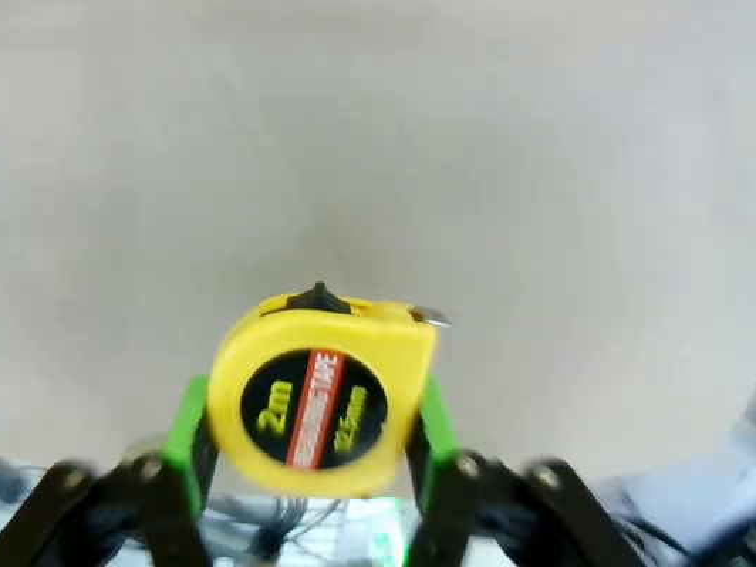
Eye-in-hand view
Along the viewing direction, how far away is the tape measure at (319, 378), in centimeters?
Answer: approximately 11.7 cm
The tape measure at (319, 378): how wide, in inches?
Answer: approximately 2.0 in
